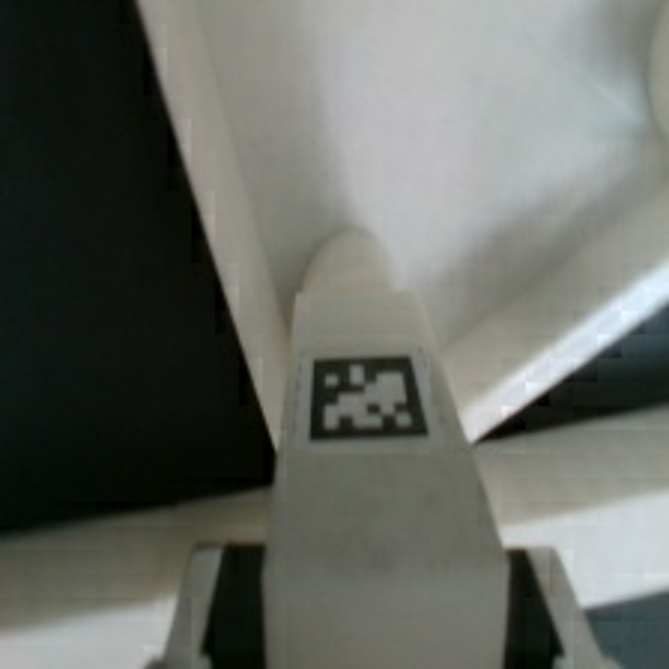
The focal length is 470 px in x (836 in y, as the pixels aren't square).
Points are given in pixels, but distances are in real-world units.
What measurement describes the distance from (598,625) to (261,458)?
132mm

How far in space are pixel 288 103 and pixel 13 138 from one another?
0.263 feet

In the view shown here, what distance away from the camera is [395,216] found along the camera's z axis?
145mm

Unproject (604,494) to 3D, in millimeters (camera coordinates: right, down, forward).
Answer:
(80, 28, 142)

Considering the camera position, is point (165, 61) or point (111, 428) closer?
point (165, 61)

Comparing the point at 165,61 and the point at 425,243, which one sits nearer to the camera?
the point at 165,61

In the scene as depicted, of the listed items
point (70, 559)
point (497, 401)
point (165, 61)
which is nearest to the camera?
point (165, 61)

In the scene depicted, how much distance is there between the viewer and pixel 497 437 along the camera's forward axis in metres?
0.163

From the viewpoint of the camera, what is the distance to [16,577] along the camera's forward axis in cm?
14.6

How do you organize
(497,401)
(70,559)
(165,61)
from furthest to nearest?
(70,559)
(497,401)
(165,61)

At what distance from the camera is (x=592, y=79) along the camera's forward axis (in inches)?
5.52

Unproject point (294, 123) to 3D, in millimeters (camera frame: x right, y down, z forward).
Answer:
(-13, -34, 138)

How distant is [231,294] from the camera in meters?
0.119

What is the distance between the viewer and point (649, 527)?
141 mm

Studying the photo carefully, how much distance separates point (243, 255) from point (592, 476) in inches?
4.41

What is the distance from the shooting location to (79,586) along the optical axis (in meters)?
0.142

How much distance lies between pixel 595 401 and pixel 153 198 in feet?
0.486

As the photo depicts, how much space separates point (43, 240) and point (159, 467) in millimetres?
53

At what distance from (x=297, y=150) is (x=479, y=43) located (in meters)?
0.055

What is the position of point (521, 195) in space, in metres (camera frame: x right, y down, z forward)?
(0.056, -0.023, 0.145)

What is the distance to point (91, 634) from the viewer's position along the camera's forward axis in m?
0.137

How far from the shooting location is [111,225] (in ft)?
0.469

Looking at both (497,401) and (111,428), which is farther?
(111,428)
